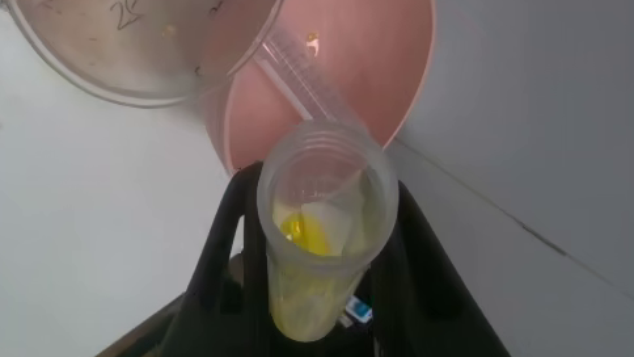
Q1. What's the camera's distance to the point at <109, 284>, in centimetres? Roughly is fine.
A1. 30 cm

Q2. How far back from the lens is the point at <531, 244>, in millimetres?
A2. 393 mm

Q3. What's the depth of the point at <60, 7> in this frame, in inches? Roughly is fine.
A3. 7 in

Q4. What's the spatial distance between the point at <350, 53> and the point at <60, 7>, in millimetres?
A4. 174 mm

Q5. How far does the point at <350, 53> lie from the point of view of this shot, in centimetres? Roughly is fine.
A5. 29 cm

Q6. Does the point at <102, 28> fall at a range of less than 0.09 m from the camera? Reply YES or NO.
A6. NO

